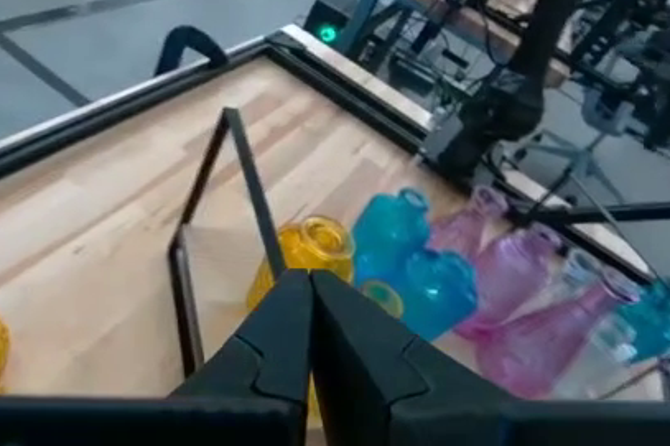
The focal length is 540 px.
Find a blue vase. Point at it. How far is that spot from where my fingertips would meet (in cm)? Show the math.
Where the fingertips would meet: pixel (314, 293), depth ≈ 11.0 cm
Blue vase: pixel (390, 229), depth ≈ 47.4 cm
Ahead = object depth - fingertip depth = 47.4 - 11.0 = 36.4 cm
Right of the fingertips ≈ 10.2 cm
Down from the fingertips ≈ 0.7 cm
Total distance = √(ahead² + right² + down²) = √(36.4² + 10.2² + 0.7²) = 37.8 cm
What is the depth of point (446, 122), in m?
0.846
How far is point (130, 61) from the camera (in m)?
2.330
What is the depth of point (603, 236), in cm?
86.6
